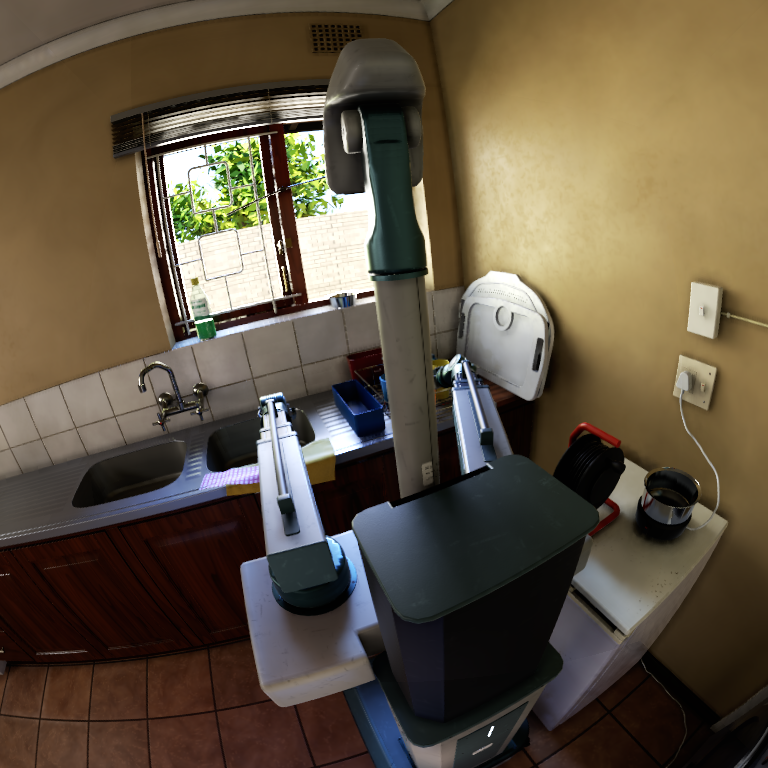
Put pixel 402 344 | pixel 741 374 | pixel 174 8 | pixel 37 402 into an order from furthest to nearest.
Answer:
pixel 37 402, pixel 174 8, pixel 741 374, pixel 402 344

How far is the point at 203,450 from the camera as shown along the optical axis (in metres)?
1.247

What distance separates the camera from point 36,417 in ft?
3.713

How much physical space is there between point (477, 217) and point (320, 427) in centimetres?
105.7

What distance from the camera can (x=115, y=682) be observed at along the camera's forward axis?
103.9cm

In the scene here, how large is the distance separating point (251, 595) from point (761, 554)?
1219 mm

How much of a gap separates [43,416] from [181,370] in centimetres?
69.9

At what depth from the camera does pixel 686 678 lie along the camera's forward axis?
0.758 meters

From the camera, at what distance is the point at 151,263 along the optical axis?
1.192m

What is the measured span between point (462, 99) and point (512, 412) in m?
1.309

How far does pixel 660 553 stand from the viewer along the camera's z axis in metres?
0.654

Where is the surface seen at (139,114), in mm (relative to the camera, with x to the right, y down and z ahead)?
(-890, -981, 932)

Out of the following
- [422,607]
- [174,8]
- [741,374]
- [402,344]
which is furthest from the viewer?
[174,8]

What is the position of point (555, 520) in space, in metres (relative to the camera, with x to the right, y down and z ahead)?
(0.162, 0.129, 0.319)

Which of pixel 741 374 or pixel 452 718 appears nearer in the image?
pixel 452 718

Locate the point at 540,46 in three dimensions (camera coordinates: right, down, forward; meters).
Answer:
(0.501, -1.079, 0.800)

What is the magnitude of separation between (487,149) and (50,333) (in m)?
1.864

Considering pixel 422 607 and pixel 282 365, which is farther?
pixel 282 365

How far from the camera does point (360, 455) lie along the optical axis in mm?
1169

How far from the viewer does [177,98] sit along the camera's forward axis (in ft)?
3.155

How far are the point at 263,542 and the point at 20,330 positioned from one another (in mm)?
1298

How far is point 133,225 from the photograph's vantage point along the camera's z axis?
110.5 cm

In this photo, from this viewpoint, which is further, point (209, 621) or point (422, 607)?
point (209, 621)
